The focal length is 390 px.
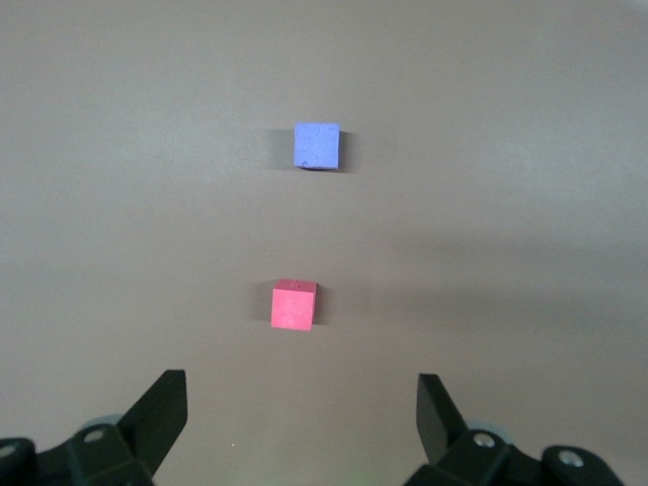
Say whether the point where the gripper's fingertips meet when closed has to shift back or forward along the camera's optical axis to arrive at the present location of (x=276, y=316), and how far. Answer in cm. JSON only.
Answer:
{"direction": "forward", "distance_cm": 41.6}

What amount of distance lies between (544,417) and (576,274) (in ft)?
0.808

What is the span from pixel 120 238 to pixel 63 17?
1.102 feet

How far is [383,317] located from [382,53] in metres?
0.404

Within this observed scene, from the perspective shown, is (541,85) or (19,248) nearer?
(541,85)

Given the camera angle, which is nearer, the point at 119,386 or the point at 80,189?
the point at 80,189

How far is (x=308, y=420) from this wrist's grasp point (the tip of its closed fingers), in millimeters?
551

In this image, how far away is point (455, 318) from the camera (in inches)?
24.84

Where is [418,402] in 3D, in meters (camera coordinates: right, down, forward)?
(0.036, 0.061, 0.153)

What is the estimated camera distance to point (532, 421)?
653mm

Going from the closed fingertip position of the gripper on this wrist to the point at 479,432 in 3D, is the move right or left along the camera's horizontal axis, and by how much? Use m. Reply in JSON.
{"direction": "right", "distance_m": 0.054}

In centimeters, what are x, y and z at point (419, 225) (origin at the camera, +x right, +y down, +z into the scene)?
(14.4, -3.4, 61.1)

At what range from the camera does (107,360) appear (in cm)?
65.7

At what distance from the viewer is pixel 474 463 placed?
9.6 centimetres

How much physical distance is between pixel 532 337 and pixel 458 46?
468 millimetres

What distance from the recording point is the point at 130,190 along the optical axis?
2.014ft

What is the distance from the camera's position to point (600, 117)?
0.581 metres

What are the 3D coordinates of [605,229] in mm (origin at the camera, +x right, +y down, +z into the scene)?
(433, -28, 604)

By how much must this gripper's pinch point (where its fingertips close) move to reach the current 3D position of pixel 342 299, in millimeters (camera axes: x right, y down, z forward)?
(35, 21, 467)

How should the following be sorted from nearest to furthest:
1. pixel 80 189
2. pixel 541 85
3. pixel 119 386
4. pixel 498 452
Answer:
1. pixel 498 452
2. pixel 541 85
3. pixel 80 189
4. pixel 119 386

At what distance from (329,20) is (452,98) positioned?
0.701ft

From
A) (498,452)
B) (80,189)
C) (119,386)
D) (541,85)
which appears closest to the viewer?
(498,452)

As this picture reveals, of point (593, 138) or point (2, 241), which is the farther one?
point (2, 241)

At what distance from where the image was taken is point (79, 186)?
615 millimetres

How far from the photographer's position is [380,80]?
58.1 cm

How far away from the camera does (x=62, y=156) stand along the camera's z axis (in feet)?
1.996

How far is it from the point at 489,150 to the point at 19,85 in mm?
722
